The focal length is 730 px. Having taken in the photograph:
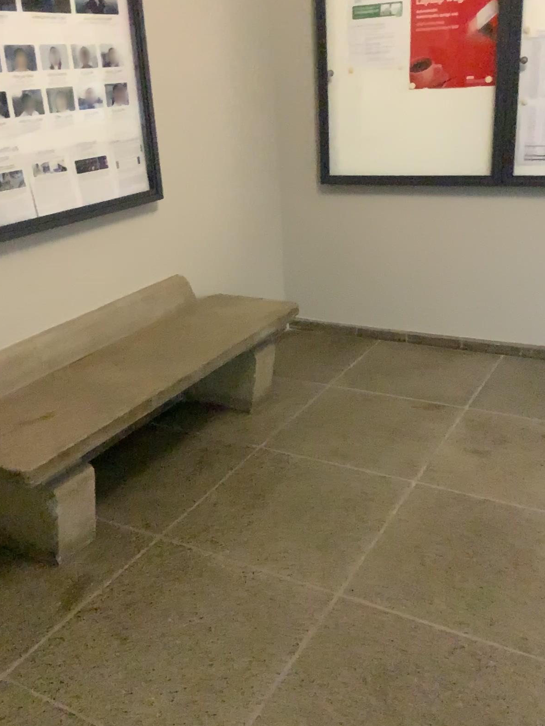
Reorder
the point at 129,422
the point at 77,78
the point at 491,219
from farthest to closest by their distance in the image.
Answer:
1. the point at 491,219
2. the point at 77,78
3. the point at 129,422

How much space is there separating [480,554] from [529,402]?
1.18 m

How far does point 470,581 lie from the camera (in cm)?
221

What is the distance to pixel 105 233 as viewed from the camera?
9.87 feet

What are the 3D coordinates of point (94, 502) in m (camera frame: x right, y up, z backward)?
(-0.67, -0.52, -2.74)

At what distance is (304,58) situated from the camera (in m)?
3.84

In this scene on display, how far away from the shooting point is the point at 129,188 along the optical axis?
10.2 ft

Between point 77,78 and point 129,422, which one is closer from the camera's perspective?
point 129,422

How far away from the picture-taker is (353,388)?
3.56 meters

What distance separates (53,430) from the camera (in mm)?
2326

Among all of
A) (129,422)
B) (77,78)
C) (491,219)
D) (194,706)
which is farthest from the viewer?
(491,219)

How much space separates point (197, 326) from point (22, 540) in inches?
45.1

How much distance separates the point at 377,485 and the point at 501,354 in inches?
56.7

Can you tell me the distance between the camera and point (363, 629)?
206cm

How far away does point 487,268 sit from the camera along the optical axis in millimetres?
3754

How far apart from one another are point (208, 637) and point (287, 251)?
269 centimetres

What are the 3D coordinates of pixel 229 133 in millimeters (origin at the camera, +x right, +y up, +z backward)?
(-222, 1173, -3713)

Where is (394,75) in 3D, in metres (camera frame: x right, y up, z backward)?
(0.61, 1.44, -3.63)

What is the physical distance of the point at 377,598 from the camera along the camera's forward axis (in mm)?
2168

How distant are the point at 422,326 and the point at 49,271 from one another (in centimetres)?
211

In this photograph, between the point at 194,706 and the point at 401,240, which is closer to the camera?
the point at 194,706

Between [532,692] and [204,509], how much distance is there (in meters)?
1.26
